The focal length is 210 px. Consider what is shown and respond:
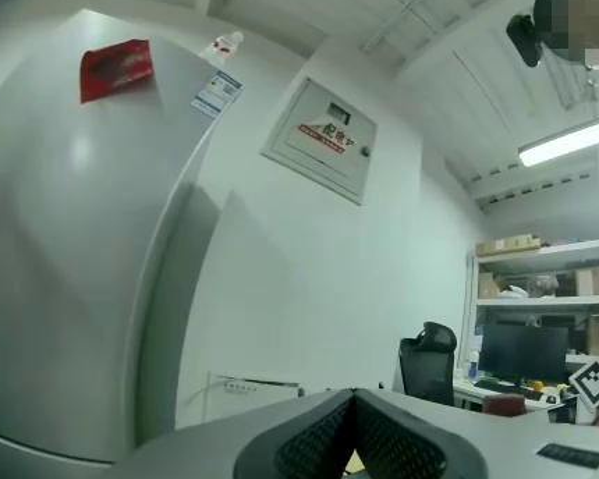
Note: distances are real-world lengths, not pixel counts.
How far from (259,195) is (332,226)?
0.987 ft

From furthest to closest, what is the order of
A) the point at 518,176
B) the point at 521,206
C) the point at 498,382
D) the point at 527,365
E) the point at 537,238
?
the point at 521,206, the point at 518,176, the point at 537,238, the point at 498,382, the point at 527,365

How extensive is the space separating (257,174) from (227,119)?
272mm

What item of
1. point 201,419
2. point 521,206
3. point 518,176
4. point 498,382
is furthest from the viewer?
point 521,206

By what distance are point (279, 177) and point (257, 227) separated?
0.218 meters

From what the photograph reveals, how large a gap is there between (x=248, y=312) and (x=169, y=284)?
0.260 m

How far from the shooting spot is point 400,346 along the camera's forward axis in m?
0.849

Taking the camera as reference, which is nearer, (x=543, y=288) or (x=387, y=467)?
(x=387, y=467)

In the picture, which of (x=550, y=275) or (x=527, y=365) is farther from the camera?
(x=550, y=275)

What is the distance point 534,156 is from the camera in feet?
3.105

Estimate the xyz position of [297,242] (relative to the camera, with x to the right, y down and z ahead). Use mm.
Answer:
(-8, 12, 786)

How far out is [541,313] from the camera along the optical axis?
42.74 inches

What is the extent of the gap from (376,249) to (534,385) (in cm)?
140.9

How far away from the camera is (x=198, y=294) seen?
2.072ft

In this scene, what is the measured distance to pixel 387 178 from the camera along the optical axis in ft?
3.454

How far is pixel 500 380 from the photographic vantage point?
792mm

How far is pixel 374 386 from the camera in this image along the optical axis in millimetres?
742

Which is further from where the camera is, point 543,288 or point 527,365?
point 543,288

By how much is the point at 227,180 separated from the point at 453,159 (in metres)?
2.226

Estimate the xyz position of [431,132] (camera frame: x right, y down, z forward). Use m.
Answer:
(1.176, -1.084, 1.701)

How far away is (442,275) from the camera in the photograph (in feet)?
4.551

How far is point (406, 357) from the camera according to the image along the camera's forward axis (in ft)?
2.685

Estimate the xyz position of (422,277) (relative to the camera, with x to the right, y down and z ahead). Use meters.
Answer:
(0.856, 0.250, 1.283)
